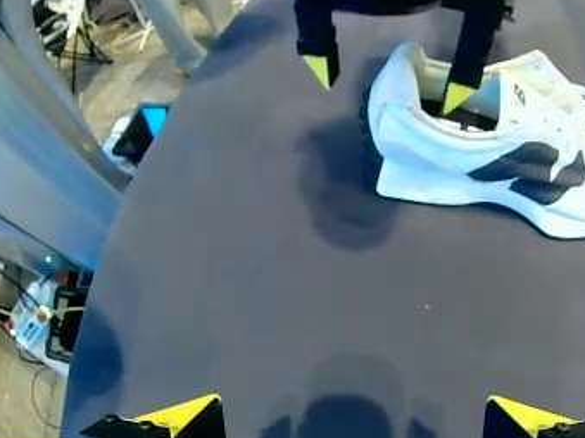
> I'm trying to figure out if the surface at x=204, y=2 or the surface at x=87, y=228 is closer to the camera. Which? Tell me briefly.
Pretty sure it's the surface at x=87, y=228.
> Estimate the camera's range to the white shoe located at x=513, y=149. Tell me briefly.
8.3 inches, roughly.
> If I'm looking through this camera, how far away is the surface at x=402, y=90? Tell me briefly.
Close to 8.7 inches.
